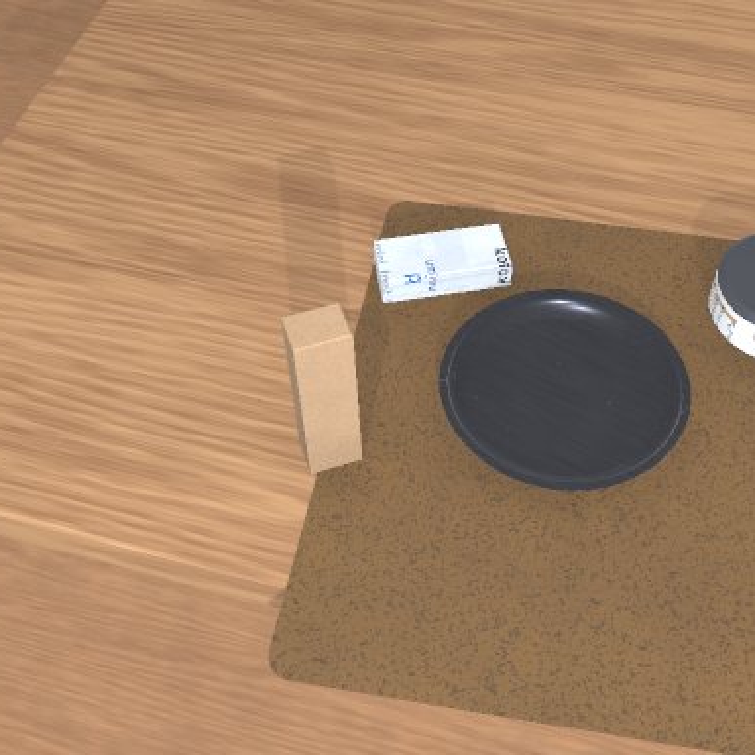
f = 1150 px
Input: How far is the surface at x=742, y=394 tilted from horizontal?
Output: About 0 deg.
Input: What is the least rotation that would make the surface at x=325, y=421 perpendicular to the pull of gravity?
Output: About 90 deg.
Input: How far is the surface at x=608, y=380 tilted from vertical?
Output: About 90 deg.
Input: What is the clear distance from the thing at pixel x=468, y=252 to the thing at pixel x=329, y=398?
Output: About 97 mm.
